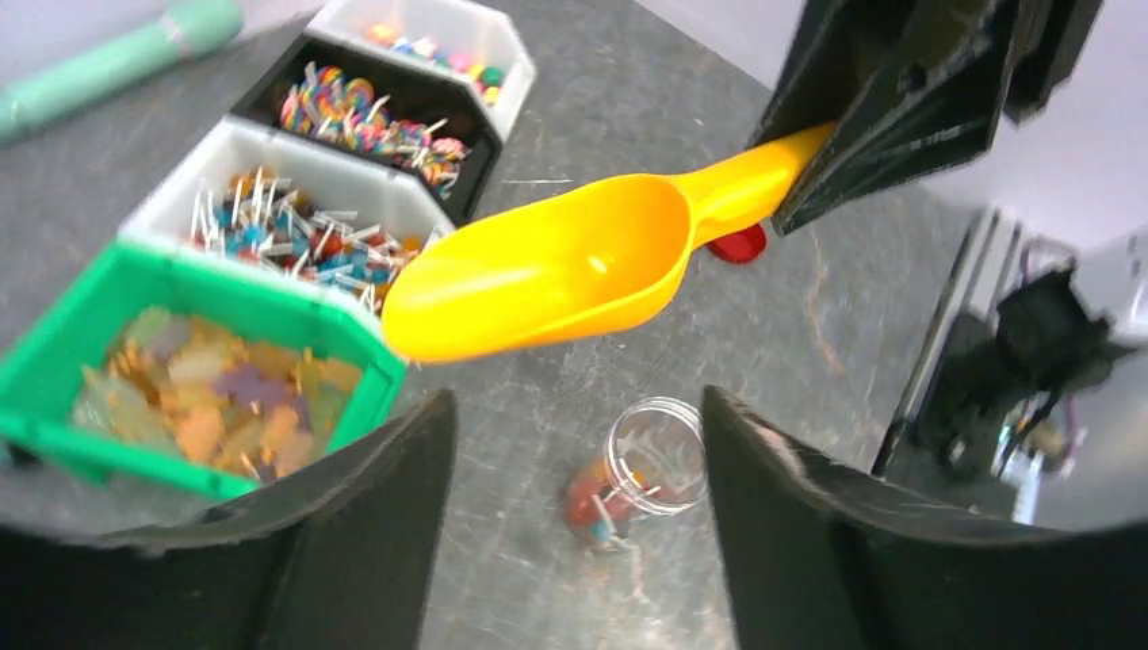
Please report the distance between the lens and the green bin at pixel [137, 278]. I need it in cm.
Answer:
34.9 centimeters
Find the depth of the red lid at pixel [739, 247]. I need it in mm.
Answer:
571 millimeters
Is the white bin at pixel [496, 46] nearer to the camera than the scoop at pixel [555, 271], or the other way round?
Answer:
the scoop
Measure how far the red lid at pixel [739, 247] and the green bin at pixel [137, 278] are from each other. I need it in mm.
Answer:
478 millimeters
